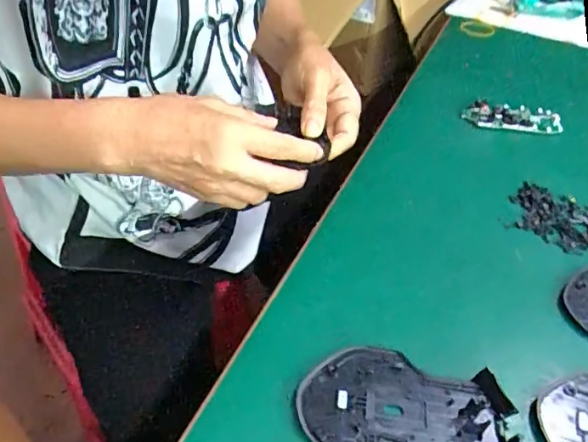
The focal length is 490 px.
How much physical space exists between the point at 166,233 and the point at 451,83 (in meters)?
0.369

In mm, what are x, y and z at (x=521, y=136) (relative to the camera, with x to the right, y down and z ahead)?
(227, -84, 494)

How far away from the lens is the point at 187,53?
450 millimetres

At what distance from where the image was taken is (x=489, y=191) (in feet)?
1.405

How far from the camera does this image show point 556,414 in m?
0.282

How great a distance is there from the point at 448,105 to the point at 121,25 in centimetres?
32.6

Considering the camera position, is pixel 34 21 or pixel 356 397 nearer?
pixel 356 397

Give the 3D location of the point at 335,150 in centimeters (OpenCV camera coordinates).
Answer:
(3.8, -6.5, 45.5)

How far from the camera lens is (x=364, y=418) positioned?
0.277 metres

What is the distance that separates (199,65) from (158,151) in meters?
0.147

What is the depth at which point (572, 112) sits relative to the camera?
21.18 inches

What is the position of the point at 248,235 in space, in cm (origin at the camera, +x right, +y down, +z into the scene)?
(-6.0, 1.8, 65.2)

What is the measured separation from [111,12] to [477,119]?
354 millimetres

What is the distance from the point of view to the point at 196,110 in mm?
375

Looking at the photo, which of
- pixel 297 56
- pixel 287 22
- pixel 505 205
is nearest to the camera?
pixel 505 205

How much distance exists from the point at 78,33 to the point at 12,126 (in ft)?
0.302

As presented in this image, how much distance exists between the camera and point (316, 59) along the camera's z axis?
1.673 feet

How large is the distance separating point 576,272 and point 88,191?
1.501ft

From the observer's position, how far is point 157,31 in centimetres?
44.9

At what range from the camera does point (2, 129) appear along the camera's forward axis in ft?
1.239

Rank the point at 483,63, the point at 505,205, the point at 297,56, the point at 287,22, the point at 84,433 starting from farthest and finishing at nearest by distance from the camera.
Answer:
the point at 84,433 > the point at 287,22 > the point at 483,63 > the point at 297,56 > the point at 505,205

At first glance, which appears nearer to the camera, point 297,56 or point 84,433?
point 297,56
